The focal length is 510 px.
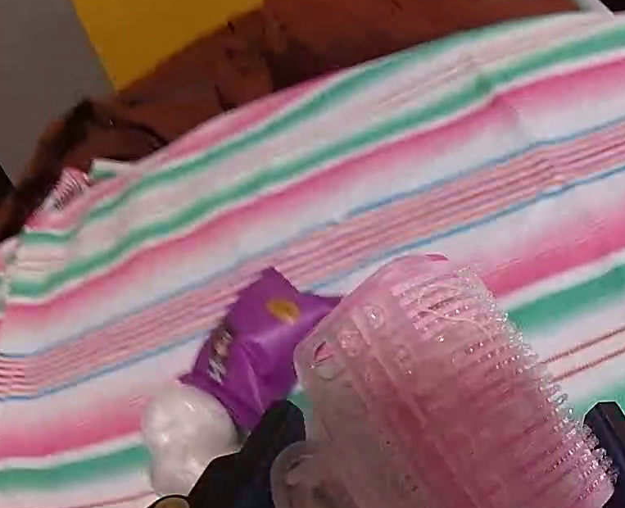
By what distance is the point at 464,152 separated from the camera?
23.5 centimetres

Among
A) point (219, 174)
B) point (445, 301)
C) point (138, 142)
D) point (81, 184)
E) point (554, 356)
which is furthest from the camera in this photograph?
point (138, 142)

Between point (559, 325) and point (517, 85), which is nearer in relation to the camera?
point (559, 325)

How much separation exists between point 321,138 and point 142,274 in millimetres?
130

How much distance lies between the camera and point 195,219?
292mm

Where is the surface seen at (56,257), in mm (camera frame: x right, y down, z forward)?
(-191, 1, 338)

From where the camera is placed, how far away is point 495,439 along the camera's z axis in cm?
8.0

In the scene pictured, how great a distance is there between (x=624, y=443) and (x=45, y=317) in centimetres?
33.2

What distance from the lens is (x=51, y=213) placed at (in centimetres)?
37.5

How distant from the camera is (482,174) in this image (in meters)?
0.22

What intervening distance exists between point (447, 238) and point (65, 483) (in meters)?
0.23

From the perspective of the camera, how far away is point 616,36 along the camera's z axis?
0.23 meters

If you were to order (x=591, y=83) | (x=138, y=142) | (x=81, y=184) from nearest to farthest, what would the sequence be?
(x=591, y=83) → (x=81, y=184) → (x=138, y=142)

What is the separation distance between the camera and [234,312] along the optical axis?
0.21 m

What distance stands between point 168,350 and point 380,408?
17.9 centimetres

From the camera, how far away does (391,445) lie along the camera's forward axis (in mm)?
86

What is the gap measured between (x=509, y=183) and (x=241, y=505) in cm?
18.4

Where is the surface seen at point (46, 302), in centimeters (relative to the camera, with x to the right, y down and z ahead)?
(-18.8, 3.0, 31.4)

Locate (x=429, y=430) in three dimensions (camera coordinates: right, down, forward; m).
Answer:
(0.020, 0.031, 0.084)

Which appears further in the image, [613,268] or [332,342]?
[613,268]

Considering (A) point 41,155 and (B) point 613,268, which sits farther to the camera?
(A) point 41,155

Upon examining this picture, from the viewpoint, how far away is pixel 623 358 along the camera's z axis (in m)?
0.15

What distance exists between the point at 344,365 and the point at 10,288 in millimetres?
350
